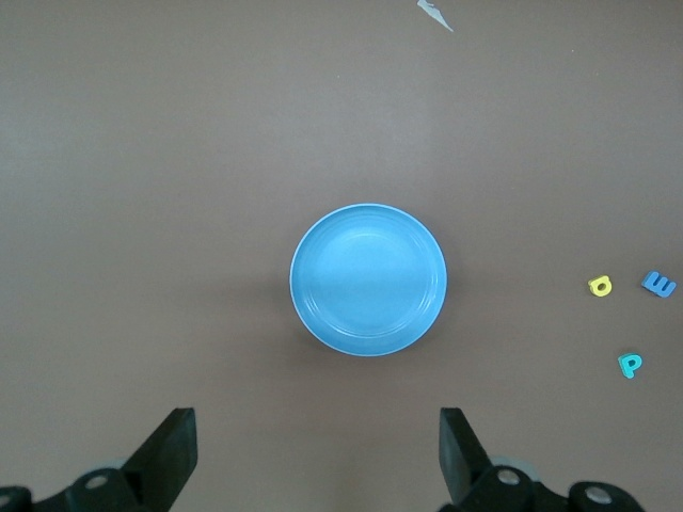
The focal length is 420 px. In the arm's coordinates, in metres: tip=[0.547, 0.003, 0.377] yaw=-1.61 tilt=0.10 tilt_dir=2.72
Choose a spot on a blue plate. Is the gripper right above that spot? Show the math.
Blue plate: pixel (368, 267)
Where the gripper would land: (348, 255)
Gap right in the image: about 0.027 m
Gap up in the image: about -0.016 m
Image right, in the arm's axes = (cos(yaw), sin(yaw)) = (cos(-1.61), sin(-1.61)) = (-0.039, -0.999)
Image up, in the arm's axes = (-sin(yaw), cos(yaw)) = (0.999, -0.039)
Move = gap right * image right + gap up * image up = 0.027 * (-0.039, -0.999) + (-0.016) * (0.999, -0.039) = (-0.017, -0.026) m
Target = tip + move = (0.547, 0.003) + (-0.017, -0.026) = (0.530, -0.023) m
Length of the move = sqrt((-0.017)^2 + (-0.026)^2) = 0.031 m
Lined up (within 0.02 m)? 0.031 >= 0.02, so no
